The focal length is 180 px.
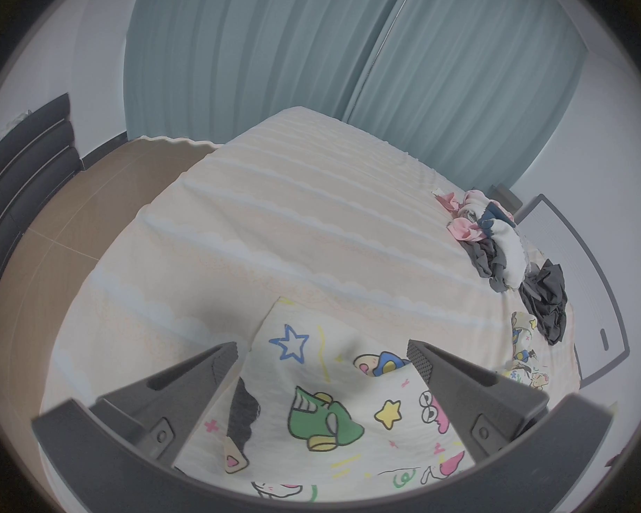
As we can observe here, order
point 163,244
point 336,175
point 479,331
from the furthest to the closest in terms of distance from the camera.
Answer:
point 336,175
point 479,331
point 163,244

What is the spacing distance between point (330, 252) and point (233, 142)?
0.996ft

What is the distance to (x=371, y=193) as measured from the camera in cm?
32.6

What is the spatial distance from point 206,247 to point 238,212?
0.058m

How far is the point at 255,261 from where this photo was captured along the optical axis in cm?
15.6

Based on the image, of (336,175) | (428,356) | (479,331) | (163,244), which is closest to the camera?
(428,356)

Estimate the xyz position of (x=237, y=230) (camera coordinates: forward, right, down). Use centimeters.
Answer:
(16.9, -8.2, -2.5)

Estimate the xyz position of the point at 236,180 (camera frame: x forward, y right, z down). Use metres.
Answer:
(0.222, -0.114, -0.103)

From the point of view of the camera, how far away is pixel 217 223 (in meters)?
0.166

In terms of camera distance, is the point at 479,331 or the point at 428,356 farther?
the point at 479,331

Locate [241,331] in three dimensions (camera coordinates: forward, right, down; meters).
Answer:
(0.116, -0.055, 0.053)

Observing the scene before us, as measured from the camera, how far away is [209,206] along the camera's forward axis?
17.7 cm

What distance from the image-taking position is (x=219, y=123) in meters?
0.980

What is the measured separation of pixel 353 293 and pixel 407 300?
0.226 feet

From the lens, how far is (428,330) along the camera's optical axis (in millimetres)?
169

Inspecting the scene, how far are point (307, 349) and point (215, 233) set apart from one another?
13.2 cm

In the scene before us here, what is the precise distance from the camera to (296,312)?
0.139m

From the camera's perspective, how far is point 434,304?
0.645ft

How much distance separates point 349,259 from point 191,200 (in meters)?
0.193

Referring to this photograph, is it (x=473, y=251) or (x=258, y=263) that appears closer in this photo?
(x=258, y=263)

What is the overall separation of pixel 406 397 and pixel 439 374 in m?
0.070

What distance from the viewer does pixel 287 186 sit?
0.247 m

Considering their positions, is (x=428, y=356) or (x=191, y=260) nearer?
(x=428, y=356)
